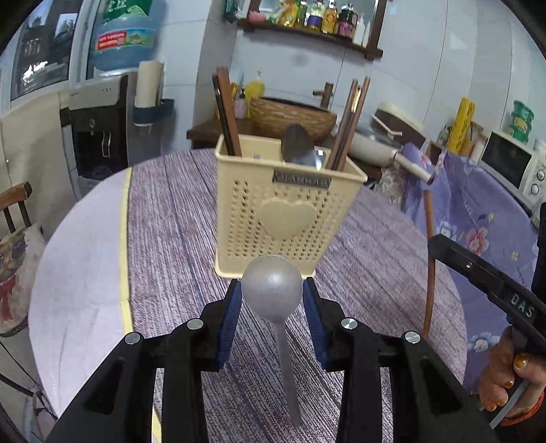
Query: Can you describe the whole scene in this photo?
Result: A table with a striped cloth stands in a tiled kitchen, and a cream holder full of utensils sits on it. Black gripper fingers hold a metal spoon in the foreground, while a hand and another black gripper appear on the right. A water bottle, a shelf of bottles and a purple floral cloth are in the background.
Query: Compare the depth of pixel (230, 312) and the cream perforated utensil holder @ (287, 217); which is closer to the camera? Tell me briefly.
Result: Pixel (230, 312), by the look of it.
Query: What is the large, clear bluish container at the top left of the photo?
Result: A water bottle
Query: What distance is the grey metal spoon @ (273, 291) from the camera at? Tell me briefly.
Result: Approximately 4.5 inches.
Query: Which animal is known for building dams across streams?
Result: Beavers are known for building dams across streams.
Query: Say whether pixel (134, 295) sits closer to the lens than the purple striped cloth @ (173, 217) does. Return a boolean.
Result: true
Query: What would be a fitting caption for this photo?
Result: Kitchen table with grippers at work
